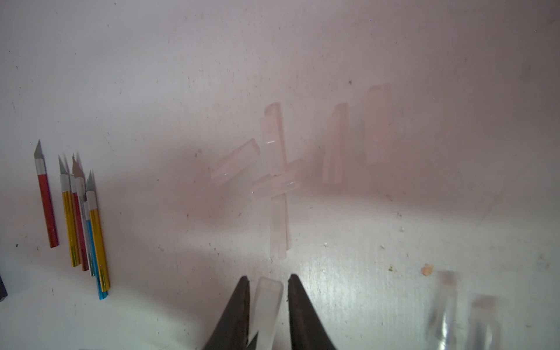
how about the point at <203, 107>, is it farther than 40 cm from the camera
No
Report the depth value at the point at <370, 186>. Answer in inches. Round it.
5
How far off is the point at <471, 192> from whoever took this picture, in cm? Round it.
11
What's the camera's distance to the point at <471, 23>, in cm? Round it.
11
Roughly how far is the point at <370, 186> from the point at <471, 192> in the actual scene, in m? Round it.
0.05
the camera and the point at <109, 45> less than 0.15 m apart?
No
